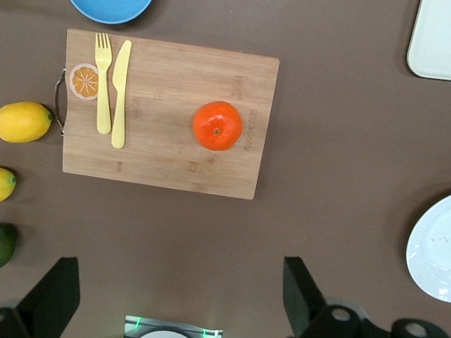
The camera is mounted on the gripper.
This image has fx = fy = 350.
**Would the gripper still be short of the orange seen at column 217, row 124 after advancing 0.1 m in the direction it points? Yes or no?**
yes

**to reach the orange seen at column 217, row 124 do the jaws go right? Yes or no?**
yes

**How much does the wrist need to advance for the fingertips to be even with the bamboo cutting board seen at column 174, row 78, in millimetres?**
396 mm

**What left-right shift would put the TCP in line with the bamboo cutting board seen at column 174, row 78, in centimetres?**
left: 3.7 cm

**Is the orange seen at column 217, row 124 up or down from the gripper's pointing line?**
up

